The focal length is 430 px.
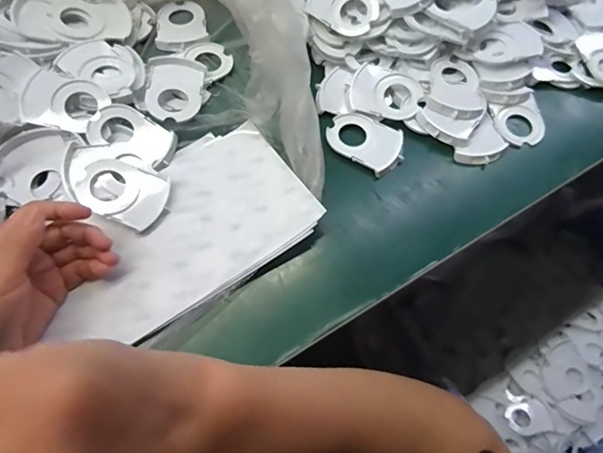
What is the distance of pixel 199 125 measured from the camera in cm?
44.5

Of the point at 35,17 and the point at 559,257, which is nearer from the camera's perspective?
the point at 35,17

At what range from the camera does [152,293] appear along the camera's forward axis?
37.2 cm

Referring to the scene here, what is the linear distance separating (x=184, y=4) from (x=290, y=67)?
0.191m

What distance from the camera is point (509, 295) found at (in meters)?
0.801

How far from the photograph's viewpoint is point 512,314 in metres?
0.786

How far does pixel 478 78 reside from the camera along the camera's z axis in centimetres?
45.9

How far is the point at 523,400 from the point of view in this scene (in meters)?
0.729

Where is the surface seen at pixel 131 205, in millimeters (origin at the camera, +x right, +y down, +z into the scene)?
(-156, -19, 405)

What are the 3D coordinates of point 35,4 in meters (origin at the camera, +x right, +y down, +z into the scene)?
(-0.278, -0.233, 0.468)

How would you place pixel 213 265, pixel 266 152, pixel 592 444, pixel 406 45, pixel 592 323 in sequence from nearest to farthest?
pixel 213 265 < pixel 266 152 < pixel 406 45 < pixel 592 444 < pixel 592 323

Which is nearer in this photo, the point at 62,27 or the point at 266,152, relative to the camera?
the point at 266,152

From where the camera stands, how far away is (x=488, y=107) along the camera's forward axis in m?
0.456

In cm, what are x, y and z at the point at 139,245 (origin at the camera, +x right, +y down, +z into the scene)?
(-14.4, 1.7, 39.3)

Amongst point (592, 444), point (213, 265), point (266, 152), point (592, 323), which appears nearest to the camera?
point (213, 265)

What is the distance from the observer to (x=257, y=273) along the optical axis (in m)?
0.379

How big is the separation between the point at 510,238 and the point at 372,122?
0.534 meters

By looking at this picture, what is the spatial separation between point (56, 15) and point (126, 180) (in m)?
0.212

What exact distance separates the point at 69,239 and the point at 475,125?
1.311 ft

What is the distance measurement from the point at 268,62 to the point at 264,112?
49 mm

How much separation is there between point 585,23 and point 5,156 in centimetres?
65.0

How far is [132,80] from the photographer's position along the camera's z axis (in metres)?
0.453

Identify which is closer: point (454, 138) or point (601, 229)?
point (454, 138)
